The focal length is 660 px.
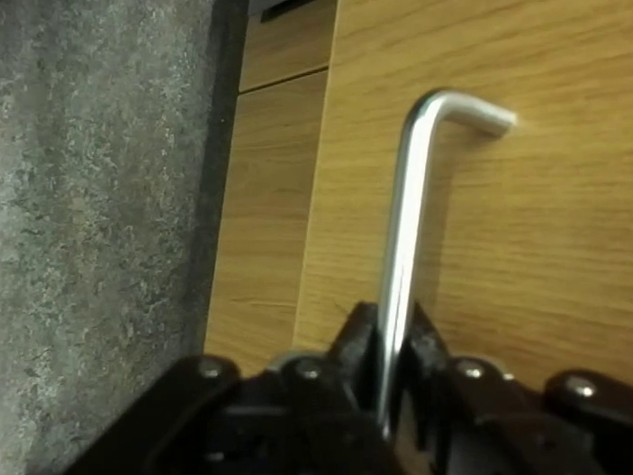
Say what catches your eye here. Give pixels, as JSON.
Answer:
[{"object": "handle", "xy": [410, 201]}]

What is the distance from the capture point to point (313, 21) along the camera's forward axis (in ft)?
2.370

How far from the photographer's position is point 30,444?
2.589 feet

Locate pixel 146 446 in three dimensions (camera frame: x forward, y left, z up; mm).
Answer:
(100, 27, -33)

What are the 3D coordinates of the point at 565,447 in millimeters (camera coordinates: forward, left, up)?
(99, -36, -31)

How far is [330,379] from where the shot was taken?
0.125 meters

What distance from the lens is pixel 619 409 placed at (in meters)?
0.118

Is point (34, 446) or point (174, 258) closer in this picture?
point (34, 446)

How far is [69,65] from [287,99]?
0.292 metres

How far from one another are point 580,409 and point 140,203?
79.9 cm

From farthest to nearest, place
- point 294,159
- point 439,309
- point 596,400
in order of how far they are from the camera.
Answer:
point 294,159 → point 439,309 → point 596,400

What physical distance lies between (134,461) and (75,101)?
797 mm

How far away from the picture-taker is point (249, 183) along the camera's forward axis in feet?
2.555

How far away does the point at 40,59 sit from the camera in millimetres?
789

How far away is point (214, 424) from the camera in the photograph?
0.364ft

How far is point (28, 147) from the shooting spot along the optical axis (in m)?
0.783

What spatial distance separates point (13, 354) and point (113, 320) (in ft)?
0.426
